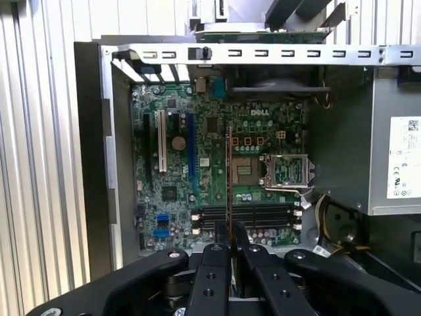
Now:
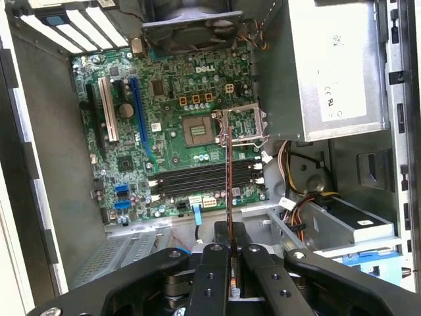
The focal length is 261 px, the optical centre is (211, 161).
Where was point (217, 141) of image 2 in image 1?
[261, 182]
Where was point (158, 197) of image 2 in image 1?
[198, 231]
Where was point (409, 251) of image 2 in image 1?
out of view
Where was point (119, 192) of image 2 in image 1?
[160, 221]
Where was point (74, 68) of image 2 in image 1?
[134, 95]
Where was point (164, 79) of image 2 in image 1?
[219, 117]
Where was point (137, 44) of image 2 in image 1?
[202, 83]
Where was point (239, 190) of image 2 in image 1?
[275, 232]
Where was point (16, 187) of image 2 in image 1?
[94, 231]
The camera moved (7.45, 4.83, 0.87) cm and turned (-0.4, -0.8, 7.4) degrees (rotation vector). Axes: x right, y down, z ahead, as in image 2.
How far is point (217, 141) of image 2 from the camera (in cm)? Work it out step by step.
Match in image 1: (261, 182)
Lens distortion: small
Without the rotation = (261, 182) rotated by (0.4, 0.8, -7.4) degrees = (267, 173)
Shift in x = 267 − 217 = 50 px
Pixels from centre = 267 − 211 = 56 px
Depth = (focal length × move right − pixels from centre × move ahead) ÷ shift = (261 × 7.45 − 56 × 0.87) ÷ 50 = (1944.45 − 48.72) ÷ 50 = 1895.73 ÷ 50 = 37.9 cm
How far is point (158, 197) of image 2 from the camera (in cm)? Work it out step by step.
Match in image 1: (198, 231)
Lens distortion: small
Without the rotation = (198, 231) rotated by (0.4, 0.8, -7.4) degrees = (211, 230)
Shift in x = 211 − 158 = 53 px
Pixels from centre = 211 − 211 = 0 px
Depth = (focal length × move right − pixels from centre × move ahead) ÷ shift = (261 × 7.45 − 0 × 0.87) ÷ 53 = (1944.45 − 0) ÷ 53 = 1944.45 ÷ 53 = 36.7 cm
